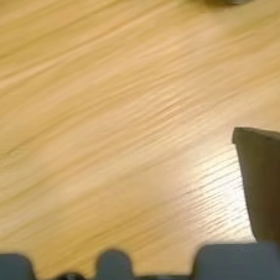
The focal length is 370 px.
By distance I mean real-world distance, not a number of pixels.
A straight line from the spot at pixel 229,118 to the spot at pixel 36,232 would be 15.3 cm long.
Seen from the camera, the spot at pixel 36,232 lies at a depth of 23.0 cm.
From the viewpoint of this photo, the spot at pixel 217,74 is 27.0 cm away.
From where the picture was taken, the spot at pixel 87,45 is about 25.8 cm away.
